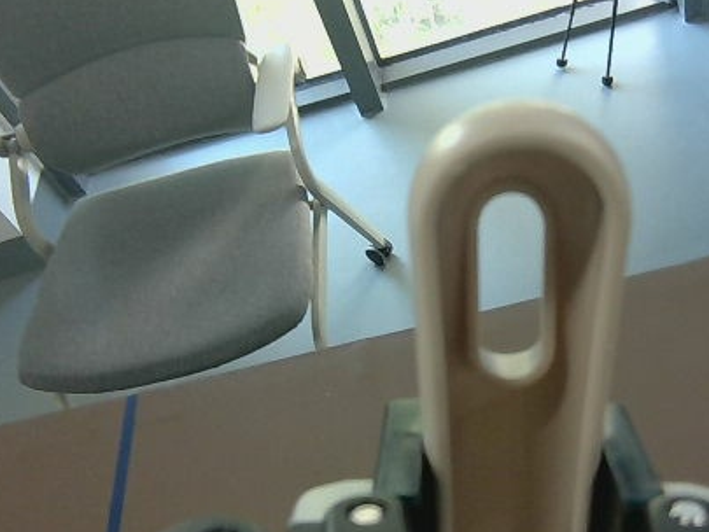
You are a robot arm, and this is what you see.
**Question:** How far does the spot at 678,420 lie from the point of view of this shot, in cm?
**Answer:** About 51.2 cm.

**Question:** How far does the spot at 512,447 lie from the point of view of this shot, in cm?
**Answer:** About 13.6 cm.

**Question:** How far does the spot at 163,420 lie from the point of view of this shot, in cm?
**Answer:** About 68.7 cm.

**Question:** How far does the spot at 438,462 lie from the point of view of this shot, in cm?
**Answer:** About 13.1 cm.

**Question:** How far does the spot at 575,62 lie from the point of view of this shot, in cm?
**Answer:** About 205.5 cm.

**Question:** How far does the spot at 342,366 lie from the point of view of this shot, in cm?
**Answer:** About 65.3 cm.

